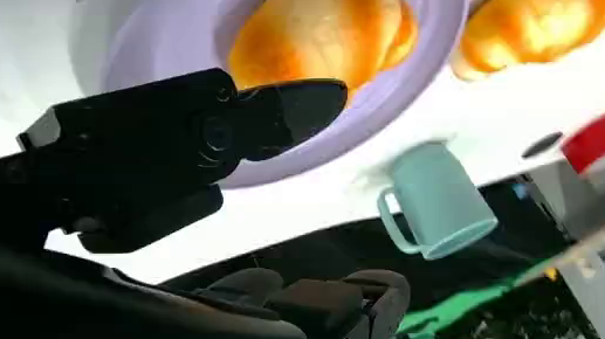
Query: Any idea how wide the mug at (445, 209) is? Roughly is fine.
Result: Measured across, the mug at (445, 209) comes to 9 cm.
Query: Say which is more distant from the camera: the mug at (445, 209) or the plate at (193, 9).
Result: Ranking the mug at (445, 209) and the plate at (193, 9) by depth, the farther comes out as the mug.
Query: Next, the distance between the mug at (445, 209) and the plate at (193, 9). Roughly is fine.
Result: The real-world distance between the mug at (445, 209) and the plate at (193, 9) is approximately 30 cm.
